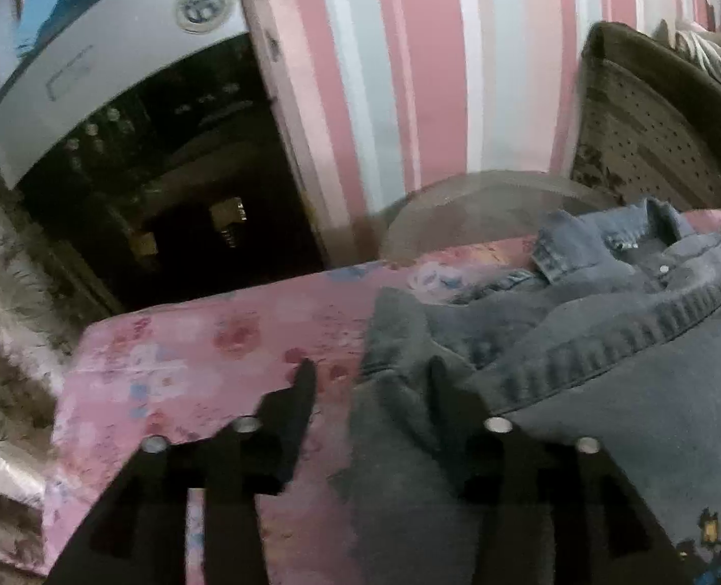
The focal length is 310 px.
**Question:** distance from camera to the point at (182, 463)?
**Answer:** ~6.4 cm

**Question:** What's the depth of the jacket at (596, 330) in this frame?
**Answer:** ~10.6 cm

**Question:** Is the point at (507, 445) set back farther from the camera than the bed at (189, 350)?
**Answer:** nope

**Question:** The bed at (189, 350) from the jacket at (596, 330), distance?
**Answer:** ~23.7 cm

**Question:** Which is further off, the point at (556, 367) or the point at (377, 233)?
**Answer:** the point at (377, 233)

